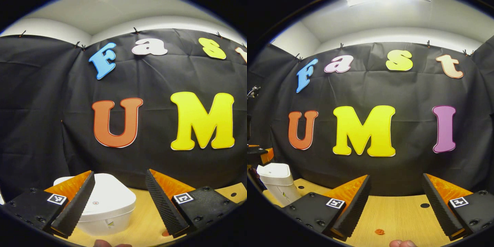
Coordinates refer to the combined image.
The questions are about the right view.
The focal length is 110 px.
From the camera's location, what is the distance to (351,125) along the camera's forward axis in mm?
607

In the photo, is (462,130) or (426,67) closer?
(462,130)

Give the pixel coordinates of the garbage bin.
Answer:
[278, 183]

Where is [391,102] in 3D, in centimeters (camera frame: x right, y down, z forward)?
(11.3, -13.5, 58.3)

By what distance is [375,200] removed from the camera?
1.709 feet

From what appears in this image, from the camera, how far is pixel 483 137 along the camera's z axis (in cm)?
40.3

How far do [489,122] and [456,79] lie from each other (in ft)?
1.396

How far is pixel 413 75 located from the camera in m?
0.598

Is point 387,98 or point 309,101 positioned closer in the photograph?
point 387,98

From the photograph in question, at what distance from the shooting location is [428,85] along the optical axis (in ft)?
1.851

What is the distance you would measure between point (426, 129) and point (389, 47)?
76.8 cm

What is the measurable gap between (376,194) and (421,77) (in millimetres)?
907

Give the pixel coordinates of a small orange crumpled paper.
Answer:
(379, 232)

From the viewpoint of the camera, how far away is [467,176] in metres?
0.409

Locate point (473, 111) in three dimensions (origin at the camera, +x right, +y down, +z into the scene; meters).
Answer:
(0.631, -0.096, 0.457)

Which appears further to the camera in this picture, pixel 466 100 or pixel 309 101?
pixel 309 101

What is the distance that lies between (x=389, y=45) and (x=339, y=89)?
1.906ft

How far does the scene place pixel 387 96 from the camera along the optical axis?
1.954ft

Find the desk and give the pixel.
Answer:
(396, 216)

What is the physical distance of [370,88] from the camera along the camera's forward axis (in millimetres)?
624
